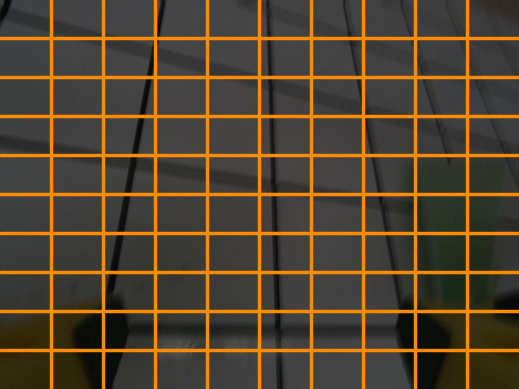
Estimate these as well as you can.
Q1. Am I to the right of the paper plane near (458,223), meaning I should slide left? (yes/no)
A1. no

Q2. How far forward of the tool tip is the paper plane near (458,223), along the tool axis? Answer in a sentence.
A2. Depth-wise, along the approach, the paper plane near (458,223) lies in front of the fingers by 18.6 cm.

